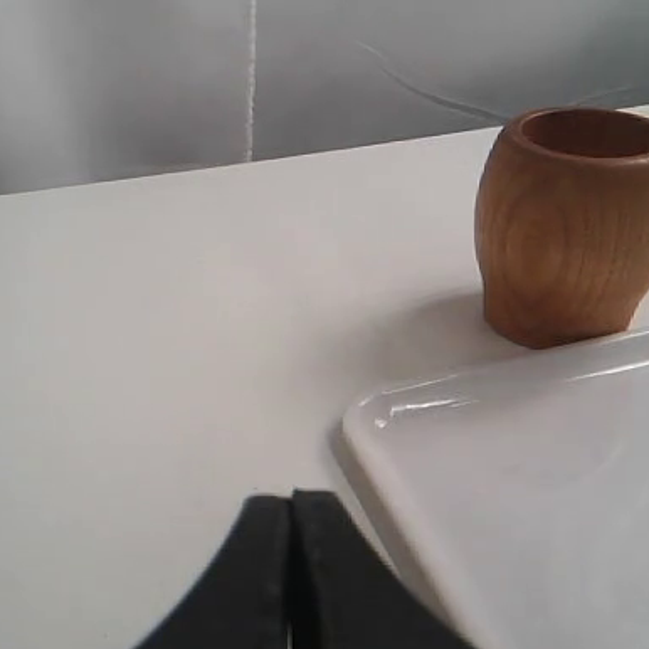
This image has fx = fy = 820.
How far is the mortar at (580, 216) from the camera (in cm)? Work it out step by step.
True size ≈ 11.1 cm
Opposite edges: (580, 108), (580, 340)
Apparent size = 340 - 108 = 232 px
Distance from the camera = focal length · true size / apparent size = 820 · 11.1 / 232 = 39.2 cm
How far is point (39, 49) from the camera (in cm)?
60.9
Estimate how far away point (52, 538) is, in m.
0.38
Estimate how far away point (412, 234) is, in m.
0.53
